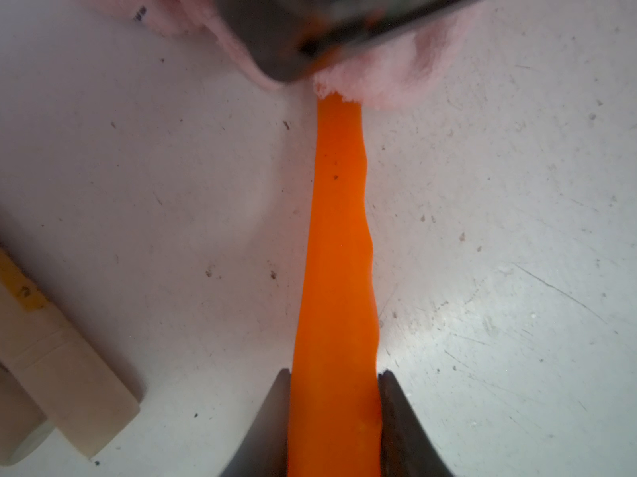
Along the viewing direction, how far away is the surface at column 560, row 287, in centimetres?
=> About 11.8 centimetres
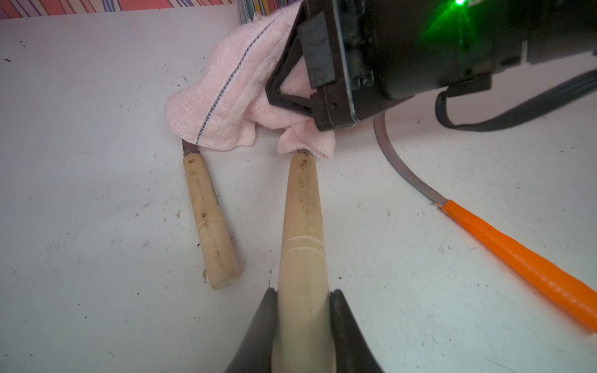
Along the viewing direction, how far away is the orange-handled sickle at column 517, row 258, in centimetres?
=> About 18.3 centimetres
